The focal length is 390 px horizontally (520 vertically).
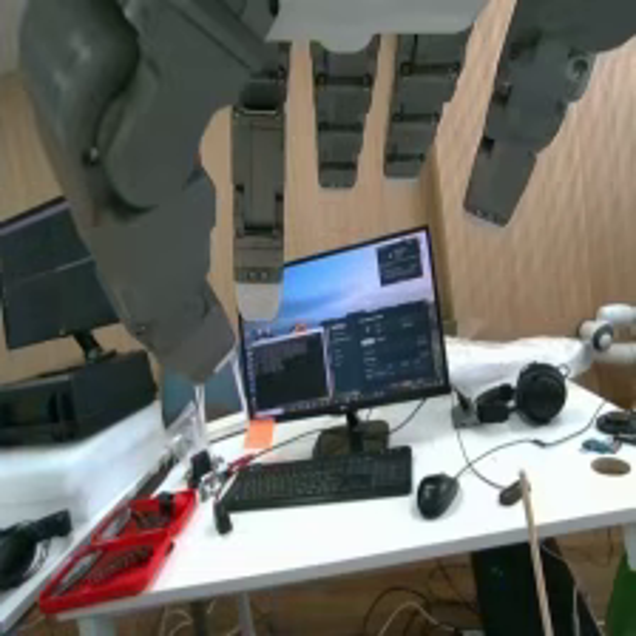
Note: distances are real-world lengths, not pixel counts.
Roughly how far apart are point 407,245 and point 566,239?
6.331 ft

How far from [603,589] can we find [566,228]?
1.597m

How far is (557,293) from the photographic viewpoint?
241.2 centimetres

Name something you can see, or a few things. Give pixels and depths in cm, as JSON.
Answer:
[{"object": "white desk", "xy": [339, 535], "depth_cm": 71.6}]

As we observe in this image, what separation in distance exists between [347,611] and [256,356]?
1.067 m

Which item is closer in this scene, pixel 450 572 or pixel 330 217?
pixel 450 572

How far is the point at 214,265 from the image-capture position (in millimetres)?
2834

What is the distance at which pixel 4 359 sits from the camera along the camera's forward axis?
2.776 m

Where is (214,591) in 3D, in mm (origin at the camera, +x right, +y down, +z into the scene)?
(-189, 365, 679)

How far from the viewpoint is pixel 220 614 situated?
67.16 inches

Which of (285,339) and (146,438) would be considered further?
(146,438)

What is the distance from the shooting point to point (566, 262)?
2.404m

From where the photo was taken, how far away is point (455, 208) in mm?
2428

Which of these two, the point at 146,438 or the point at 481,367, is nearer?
the point at 481,367

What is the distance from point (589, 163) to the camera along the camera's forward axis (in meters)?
2.379

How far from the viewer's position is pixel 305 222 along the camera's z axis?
2733 mm

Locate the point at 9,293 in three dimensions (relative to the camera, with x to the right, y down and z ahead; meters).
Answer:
(-1.033, -0.057, 1.276)

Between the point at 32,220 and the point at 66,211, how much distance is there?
0.471ft
